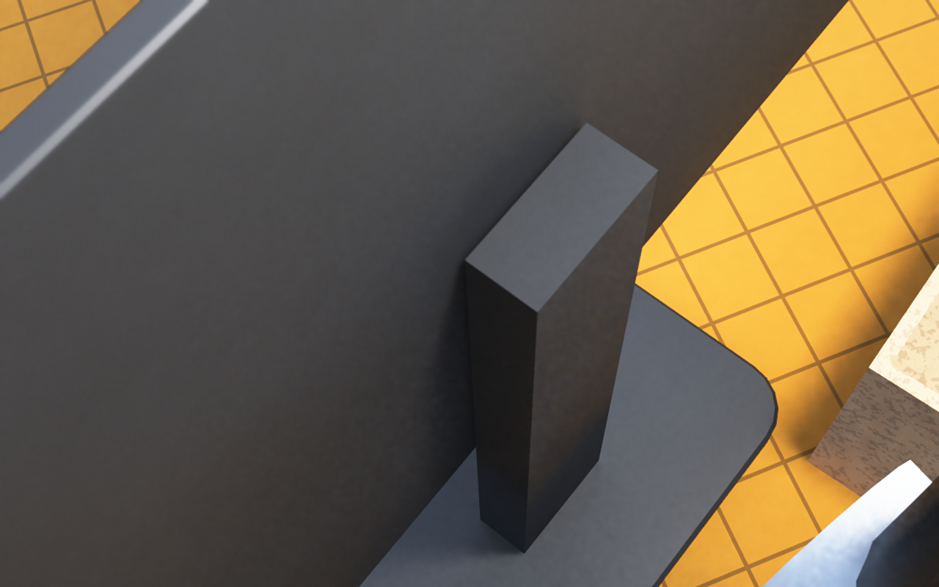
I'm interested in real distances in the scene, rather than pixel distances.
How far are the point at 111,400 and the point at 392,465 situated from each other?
0.662 feet

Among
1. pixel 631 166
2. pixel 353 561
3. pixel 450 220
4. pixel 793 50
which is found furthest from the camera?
pixel 793 50

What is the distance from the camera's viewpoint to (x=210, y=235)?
256 millimetres

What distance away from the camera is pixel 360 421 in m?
0.40

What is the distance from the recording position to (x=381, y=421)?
416 millimetres

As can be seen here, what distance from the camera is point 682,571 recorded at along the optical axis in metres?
0.63

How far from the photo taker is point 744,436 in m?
0.64

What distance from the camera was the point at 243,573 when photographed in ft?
1.29

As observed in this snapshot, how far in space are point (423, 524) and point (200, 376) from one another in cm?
35.3

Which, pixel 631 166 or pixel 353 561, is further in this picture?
pixel 353 561

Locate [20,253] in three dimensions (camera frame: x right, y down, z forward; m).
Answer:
(-0.067, -0.006, 0.209)

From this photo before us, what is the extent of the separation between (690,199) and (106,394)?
1.587 ft

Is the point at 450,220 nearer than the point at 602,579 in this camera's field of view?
Yes

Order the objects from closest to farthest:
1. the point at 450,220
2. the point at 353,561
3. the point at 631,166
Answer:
the point at 450,220 < the point at 631,166 < the point at 353,561

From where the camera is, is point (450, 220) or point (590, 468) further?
point (590, 468)

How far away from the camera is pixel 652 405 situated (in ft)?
2.13

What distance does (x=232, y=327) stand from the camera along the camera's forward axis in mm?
288

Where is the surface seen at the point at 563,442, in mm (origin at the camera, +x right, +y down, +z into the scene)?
(35, 56, 532)

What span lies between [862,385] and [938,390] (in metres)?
0.12

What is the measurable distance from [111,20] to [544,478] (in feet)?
1.23

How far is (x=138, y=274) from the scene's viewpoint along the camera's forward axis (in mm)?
242

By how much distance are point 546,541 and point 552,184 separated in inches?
10.71

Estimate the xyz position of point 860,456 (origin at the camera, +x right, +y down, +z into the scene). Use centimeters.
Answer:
(16.8, 7.0, 60.6)
